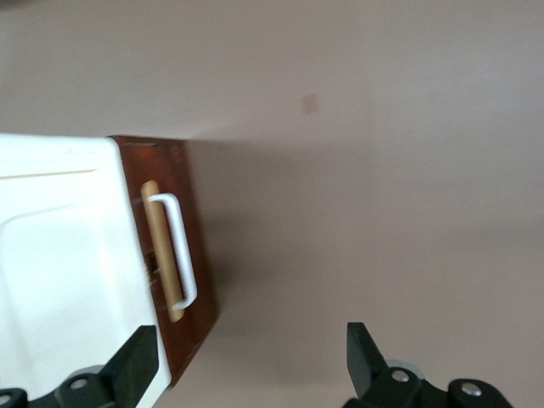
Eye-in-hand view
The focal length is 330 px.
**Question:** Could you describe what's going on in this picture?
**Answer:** A glossy white surface and a dark reddish-brown wooden piece with a handle sit at the left, against a plain pale background. Two black gripper jaws reach in from the bottom edge. A soft shadow falls to the right of the wood.

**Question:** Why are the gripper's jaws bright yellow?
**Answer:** The gripper's jaws are actually black, not yellow.

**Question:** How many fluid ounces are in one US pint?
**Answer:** 16 fluid ounces

**Question:** So is the spot at pixel (x=529, y=132) further from the camera than 100 cm, would you say? Yes or no?
**Answer:** No

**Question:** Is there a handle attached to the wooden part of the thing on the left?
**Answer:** Yes, there is.

**Question:** the spot at pixel (x=159, y=251) or the spot at pixel (x=359, y=383) nearer to camera
**Answer:** Measured from the camera, the closer of the spot at pixel (x=159, y=251) and the spot at pixel (x=359, y=383) is the spot at pixel (x=359, y=383).

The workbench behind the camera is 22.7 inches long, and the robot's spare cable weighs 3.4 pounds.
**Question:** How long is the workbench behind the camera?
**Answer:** The workbench is 22.7 inches long.

